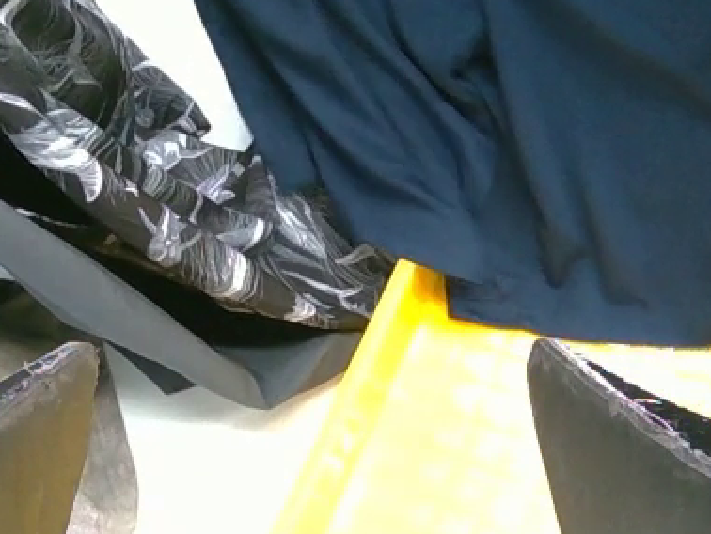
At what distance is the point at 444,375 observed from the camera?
50.3cm

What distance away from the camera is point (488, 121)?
43.3 centimetres

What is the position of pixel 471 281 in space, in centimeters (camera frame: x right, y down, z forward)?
(7.6, 0.9, 48.9)

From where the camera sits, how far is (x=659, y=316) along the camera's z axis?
47.0 centimetres

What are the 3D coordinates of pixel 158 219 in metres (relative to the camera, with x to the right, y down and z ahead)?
(-0.094, -0.023, 0.345)

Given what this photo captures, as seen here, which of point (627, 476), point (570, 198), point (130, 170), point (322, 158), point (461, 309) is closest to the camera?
point (627, 476)

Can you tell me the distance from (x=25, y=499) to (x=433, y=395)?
0.404m

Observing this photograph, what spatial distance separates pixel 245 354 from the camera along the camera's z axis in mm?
440

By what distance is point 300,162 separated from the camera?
19.54 inches

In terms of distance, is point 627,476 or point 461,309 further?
point 461,309

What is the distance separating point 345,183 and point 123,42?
0.171 meters

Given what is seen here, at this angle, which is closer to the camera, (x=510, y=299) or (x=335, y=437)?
(x=335, y=437)

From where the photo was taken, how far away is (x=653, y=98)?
1.221 feet

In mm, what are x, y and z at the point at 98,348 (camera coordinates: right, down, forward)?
(-200, 64, 562)

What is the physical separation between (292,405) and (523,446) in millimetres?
160

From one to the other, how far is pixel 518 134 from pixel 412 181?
0.250ft

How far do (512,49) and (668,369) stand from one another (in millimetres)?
234

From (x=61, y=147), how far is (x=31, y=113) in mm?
19

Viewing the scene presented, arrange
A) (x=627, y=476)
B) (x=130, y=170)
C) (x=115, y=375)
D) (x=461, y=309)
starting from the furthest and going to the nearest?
(x=115, y=375) → (x=461, y=309) → (x=130, y=170) → (x=627, y=476)

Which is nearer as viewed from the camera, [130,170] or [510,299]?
[130,170]

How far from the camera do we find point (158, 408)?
1.765ft

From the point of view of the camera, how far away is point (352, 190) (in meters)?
0.471

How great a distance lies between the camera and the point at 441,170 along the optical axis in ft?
1.501
